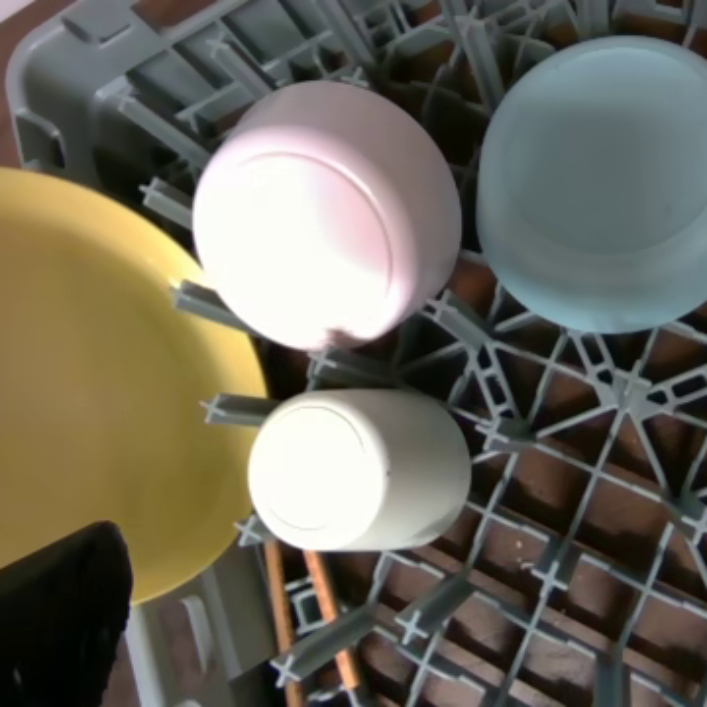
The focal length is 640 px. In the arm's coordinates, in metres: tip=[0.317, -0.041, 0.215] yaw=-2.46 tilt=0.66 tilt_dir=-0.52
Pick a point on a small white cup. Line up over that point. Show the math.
Small white cup: at (360, 464)
Where the gripper would land: (564, 506)
Offset right in the picture ≈ -0.061 m
Offset up in the picture ≈ 0.019 m
Picture right, in the arm's axes = (cos(yaw), sin(yaw)) = (cos(-2.46), sin(-2.46)) = (-0.777, -0.630)
Picture up, in the arm's axes = (-sin(yaw), cos(yaw)) = (0.630, -0.777)
Move = offset right × picture right + offset up × picture up = -0.061 × (-0.777, -0.630) + 0.019 × (0.630, -0.777) = (0.059, 0.024) m
Target = tip + move = (0.317, -0.041) + (0.059, 0.024) = (0.376, -0.017) m
Length of the move = √(0.059² + 0.024²) = 0.064 m
Lined up before the move (within 0.02 m)? 0.064 ≥ 0.02, so no
